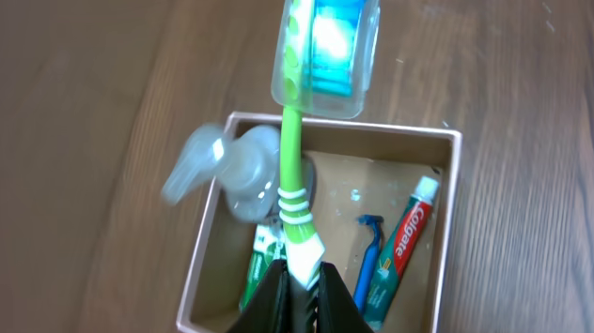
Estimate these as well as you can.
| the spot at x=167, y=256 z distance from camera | 39.3 cm |
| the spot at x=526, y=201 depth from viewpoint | 26.5 cm |
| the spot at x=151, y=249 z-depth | 40.6 cm |
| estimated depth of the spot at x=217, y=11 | 46.2 cm |
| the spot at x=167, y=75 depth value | 47.0 cm |
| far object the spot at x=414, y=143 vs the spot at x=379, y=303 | The spot at x=379, y=303 |
